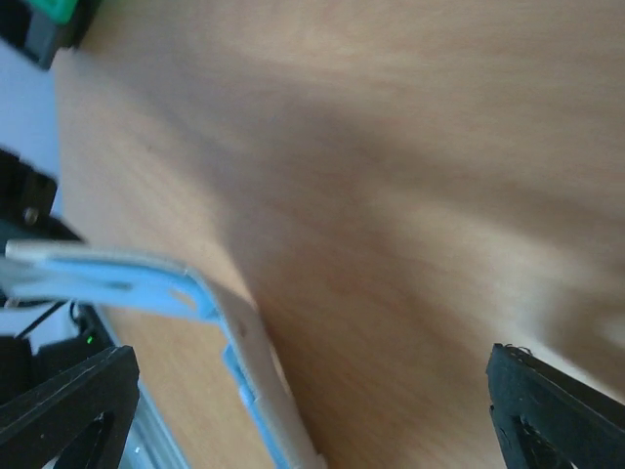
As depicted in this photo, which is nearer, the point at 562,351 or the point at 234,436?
the point at 562,351

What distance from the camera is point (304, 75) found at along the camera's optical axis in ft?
0.51

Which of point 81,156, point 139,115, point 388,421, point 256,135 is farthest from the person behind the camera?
point 81,156

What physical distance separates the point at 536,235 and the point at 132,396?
11.1cm

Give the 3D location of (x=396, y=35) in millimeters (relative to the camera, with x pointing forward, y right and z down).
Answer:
(123, 28, -63)

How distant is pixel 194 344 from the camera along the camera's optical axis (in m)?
0.28

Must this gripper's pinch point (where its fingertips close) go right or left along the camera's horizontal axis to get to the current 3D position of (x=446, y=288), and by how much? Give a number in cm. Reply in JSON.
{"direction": "right", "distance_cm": 4.3}

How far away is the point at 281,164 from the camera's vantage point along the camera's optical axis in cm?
17.5

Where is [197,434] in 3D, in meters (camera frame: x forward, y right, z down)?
(0.296, -0.087, 0.157)

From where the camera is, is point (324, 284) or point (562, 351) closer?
point (562, 351)

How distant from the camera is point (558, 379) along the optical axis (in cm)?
7.2

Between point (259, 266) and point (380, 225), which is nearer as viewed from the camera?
point (380, 225)

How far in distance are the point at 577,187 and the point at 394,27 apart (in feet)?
0.24

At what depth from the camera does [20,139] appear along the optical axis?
1.921 feet

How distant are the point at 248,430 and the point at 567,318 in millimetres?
197

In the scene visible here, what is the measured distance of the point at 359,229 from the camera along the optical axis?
145 mm

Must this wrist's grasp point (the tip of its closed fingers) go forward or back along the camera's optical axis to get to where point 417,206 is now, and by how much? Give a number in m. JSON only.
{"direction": "forward", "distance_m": 0.030}

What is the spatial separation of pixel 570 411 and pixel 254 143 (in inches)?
6.34

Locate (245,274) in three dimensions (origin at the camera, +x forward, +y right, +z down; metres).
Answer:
(0.211, -0.035, 0.023)

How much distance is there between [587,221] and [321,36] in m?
0.11

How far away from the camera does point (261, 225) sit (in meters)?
0.19

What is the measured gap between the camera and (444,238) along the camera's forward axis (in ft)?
0.39

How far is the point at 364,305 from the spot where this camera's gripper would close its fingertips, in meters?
0.06

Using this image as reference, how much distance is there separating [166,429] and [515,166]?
0.37 m

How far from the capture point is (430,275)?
4.93 inches

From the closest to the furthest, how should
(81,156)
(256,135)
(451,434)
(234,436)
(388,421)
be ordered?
(451,434), (388,421), (256,135), (234,436), (81,156)

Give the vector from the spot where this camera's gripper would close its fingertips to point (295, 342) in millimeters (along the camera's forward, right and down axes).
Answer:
(89, -8, 19)
